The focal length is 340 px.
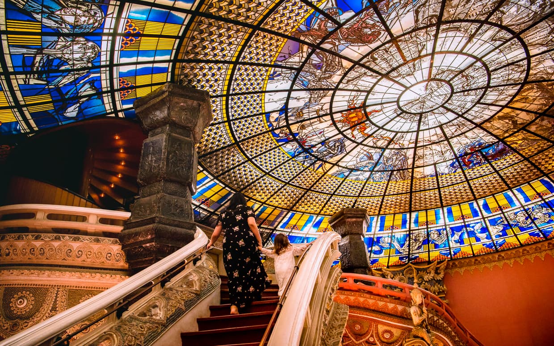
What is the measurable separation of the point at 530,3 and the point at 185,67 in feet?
20.6

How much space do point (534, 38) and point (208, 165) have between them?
757 cm

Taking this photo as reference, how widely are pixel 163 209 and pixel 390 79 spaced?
230 inches

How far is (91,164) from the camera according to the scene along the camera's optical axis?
8070 mm

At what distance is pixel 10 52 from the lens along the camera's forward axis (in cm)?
466

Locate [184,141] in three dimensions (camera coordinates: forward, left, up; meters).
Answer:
(4.60, 1.24, 0.43)

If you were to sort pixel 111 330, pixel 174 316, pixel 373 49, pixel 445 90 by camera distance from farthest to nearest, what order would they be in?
pixel 445 90 > pixel 373 49 > pixel 174 316 > pixel 111 330

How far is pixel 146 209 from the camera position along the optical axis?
13.2 ft

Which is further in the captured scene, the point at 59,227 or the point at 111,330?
the point at 59,227

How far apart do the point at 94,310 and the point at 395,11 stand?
20.8ft

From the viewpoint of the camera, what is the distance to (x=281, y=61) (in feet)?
22.2

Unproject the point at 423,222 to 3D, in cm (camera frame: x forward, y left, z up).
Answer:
(1217, -523, -177)

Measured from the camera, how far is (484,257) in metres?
11.7

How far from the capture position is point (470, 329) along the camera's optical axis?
11.2 m

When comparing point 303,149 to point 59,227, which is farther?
point 303,149

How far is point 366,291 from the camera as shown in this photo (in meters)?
7.72

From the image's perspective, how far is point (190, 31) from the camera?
562 centimetres

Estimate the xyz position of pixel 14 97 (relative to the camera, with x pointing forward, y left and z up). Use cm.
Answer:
(524, 403, 116)

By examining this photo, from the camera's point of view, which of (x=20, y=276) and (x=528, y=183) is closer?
(x=20, y=276)

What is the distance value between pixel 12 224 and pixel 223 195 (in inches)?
245

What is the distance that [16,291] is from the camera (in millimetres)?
3504

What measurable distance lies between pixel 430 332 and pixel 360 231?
2642 millimetres

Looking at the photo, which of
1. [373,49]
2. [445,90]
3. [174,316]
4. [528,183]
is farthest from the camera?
[528,183]
